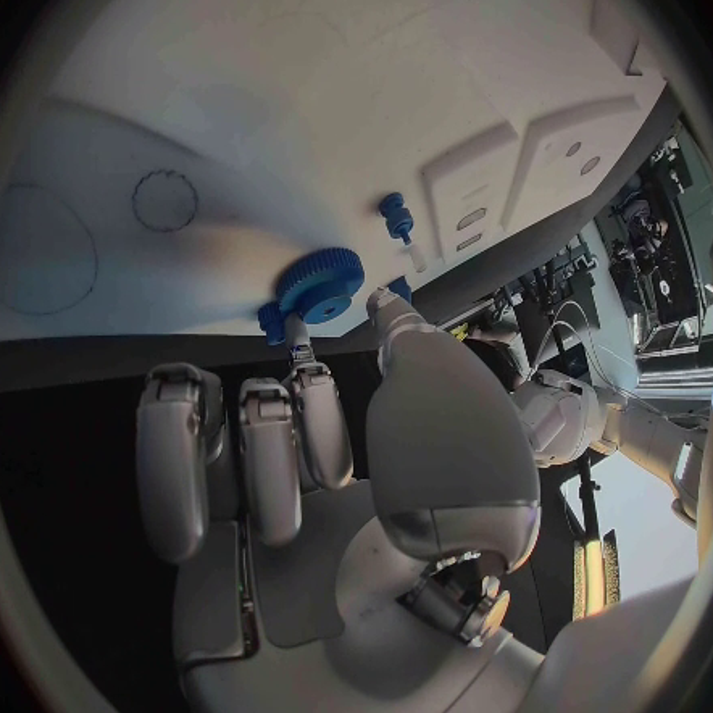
For my depth test, please say which of the gear located at x=316, y=279 and the small blue peg located at x=397, y=213 is the farther object.
=> the gear
Tell which is farther away: the surface at x=258, y=213 or the surface at x=212, y=320.
=> the surface at x=212, y=320
Depth to the surface at x=360, y=313, please.
=> 25.5 cm
How far from the camera would you say the surface at x=346, y=195 is?
=> 8.9 cm
What is the distance between the camera and the surface at x=452, y=234?
=> 14.1 cm
Range to the surface at x=350, y=237?
=> 11.9 cm
Are the camera and the surface at x=329, y=289 separated by more than 20 cm?
=> no
